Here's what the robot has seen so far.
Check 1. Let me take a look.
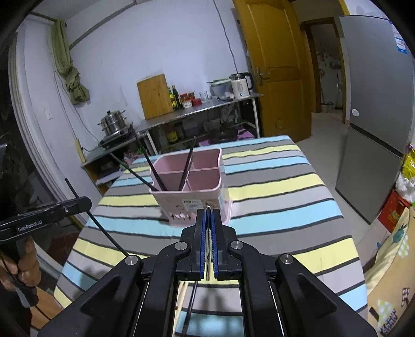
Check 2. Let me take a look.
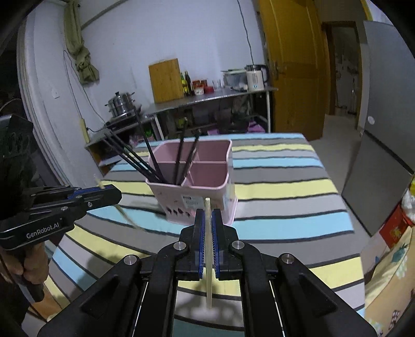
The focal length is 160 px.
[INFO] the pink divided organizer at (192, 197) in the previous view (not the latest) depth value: 284 millimeters
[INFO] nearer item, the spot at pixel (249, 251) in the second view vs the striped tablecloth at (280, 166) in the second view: the spot at pixel (249, 251) in the second view
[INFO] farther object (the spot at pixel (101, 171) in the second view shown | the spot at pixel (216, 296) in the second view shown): the spot at pixel (101, 171) in the second view shown
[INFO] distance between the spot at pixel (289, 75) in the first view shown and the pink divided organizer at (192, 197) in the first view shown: 1803 millimeters
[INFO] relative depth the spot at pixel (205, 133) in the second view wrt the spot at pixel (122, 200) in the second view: 1266 millimeters
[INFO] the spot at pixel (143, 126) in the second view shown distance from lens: 1260 millimeters
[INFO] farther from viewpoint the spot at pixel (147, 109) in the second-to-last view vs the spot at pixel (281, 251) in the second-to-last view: the spot at pixel (147, 109) in the second-to-last view
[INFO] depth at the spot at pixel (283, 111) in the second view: 1433 millimeters
